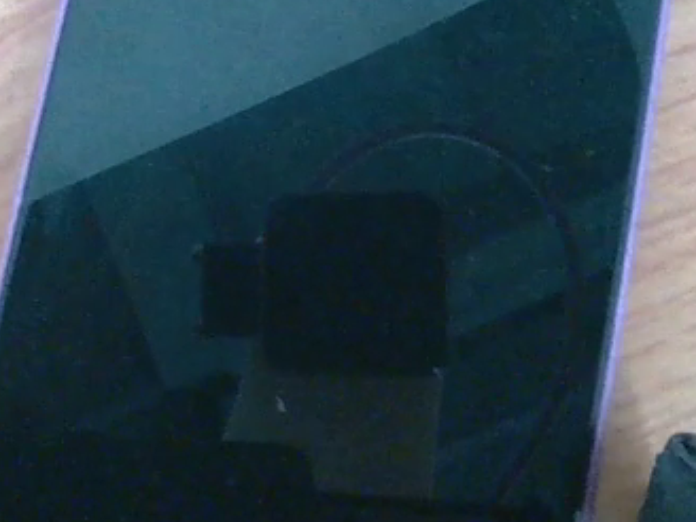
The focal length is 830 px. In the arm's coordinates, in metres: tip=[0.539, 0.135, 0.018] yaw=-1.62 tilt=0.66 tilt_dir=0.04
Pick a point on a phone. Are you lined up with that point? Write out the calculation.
Phone: at (291, 397)
Spot straight below the gripper: (253, 459)
Offset right in the picture ≈ 0.005 m
Offset up in the picture ≈ 0.006 m
Picture right, in the arm's axes = (cos(yaw), sin(yaw)) = (cos(-1.62), sin(-1.62)) = (-0.049, -0.999)
Picture up, in the arm's axes = (-sin(yaw), cos(yaw)) = (0.999, -0.049)
Move = offset right × picture right + offset up × picture up = 0.005 × (-0.049, -0.999) + 0.006 × (0.999, -0.049) = (0.006, -0.005) m
Target = tip + move = (0.539, 0.135) + (0.006, -0.005) = (0.545, 0.130) m
Length of the move = √(0.006² + (-0.005)²) = 0.008 m
Lined up (within 0.02 m)? 0.008 < 0.02, so yes
